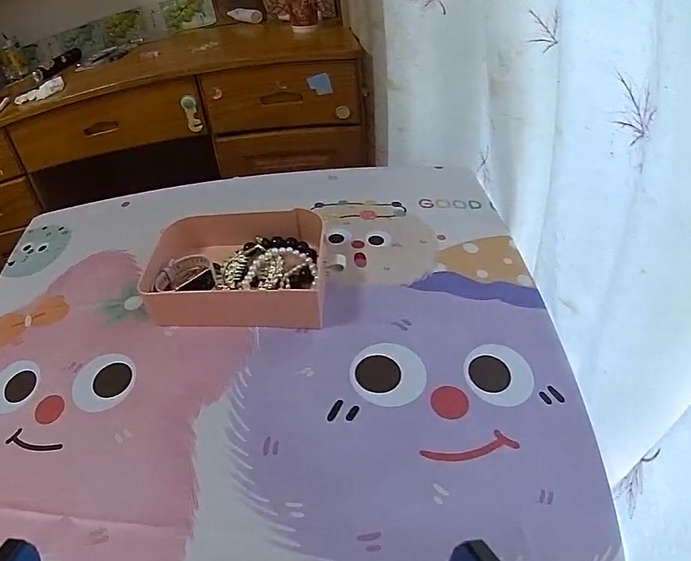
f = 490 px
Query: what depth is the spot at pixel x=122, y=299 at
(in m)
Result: The depth is 0.494 m.
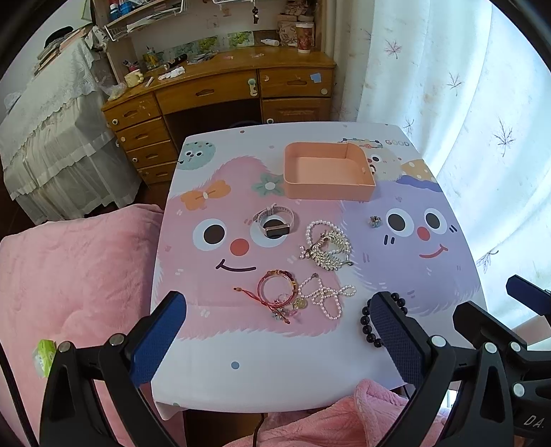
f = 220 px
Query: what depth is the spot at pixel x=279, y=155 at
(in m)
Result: The depth is 0.508 m.
